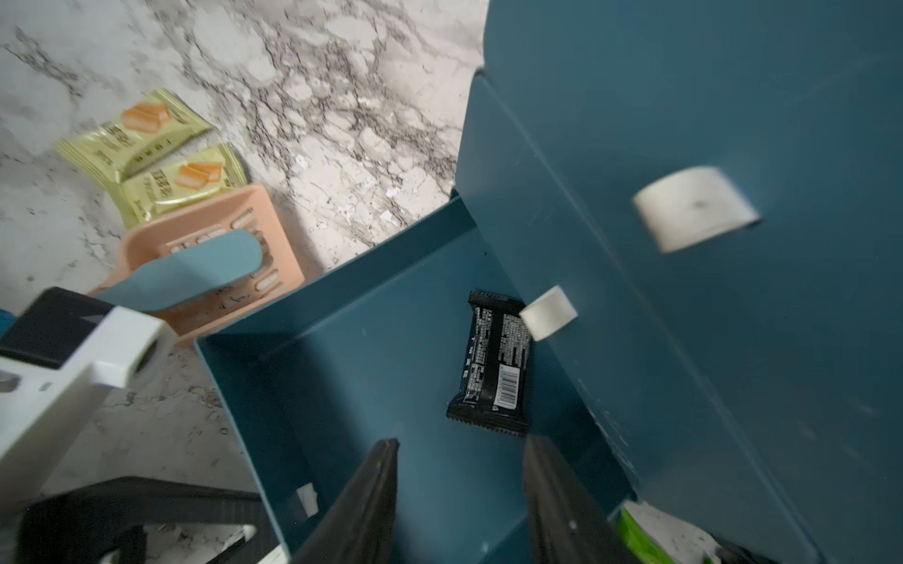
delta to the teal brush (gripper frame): 174 mm left, then 1 mm up, then 126 mm forward
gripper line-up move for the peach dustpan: 192 mm left, then 20 mm up
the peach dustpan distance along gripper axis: 159 mm
